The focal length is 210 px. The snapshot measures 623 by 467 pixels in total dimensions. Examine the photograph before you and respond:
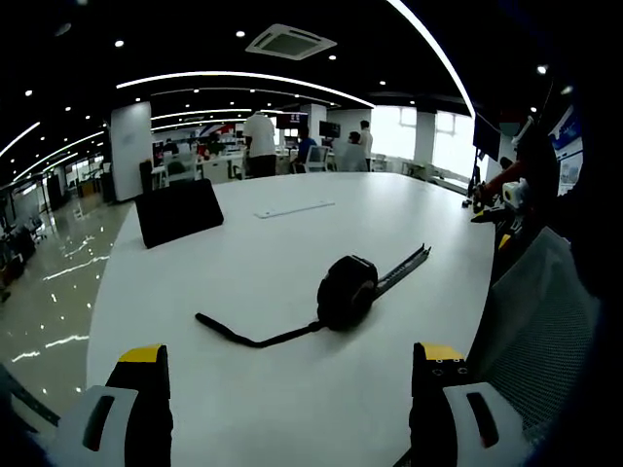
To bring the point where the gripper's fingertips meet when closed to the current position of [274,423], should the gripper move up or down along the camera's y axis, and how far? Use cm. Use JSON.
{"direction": "down", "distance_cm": 11.3}

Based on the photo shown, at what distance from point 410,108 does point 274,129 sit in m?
4.351

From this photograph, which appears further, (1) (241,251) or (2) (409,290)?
(1) (241,251)

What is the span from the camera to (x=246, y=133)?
2.553 m

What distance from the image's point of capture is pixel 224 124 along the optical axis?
5417 mm

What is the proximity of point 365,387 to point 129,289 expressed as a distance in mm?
409

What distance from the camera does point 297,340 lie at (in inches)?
9.48

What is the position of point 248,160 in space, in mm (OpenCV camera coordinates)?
(-756, -1249, 2756)

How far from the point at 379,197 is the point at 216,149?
3.215m

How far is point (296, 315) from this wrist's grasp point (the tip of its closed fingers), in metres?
0.167

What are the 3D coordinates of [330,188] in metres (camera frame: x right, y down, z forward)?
(0.143, -0.281, 0.971)

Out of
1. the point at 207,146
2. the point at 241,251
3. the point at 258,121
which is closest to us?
the point at 241,251

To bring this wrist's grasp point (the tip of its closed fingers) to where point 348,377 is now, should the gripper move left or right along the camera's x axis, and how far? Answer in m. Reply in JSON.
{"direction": "right", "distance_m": 0.049}

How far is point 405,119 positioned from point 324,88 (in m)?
2.405

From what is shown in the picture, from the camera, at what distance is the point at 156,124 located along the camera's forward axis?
14.340 ft

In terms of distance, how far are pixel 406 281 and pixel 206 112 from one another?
691.2cm

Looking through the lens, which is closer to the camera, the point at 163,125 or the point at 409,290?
the point at 409,290

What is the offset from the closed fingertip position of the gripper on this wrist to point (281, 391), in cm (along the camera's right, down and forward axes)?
(-2.3, 9.3, 6.2)

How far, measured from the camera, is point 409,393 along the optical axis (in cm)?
16.5

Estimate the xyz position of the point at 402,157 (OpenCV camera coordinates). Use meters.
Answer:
(2.866, -2.516, 4.952)

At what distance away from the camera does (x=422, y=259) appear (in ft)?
1.337

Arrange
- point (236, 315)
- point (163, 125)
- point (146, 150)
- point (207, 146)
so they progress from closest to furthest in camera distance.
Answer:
point (236, 315), point (207, 146), point (146, 150), point (163, 125)

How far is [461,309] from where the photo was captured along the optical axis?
27.0 centimetres

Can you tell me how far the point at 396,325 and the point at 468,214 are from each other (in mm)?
976

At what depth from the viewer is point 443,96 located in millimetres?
2952

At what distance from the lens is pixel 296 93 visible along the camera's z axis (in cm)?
441.8

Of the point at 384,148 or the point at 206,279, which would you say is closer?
the point at 206,279
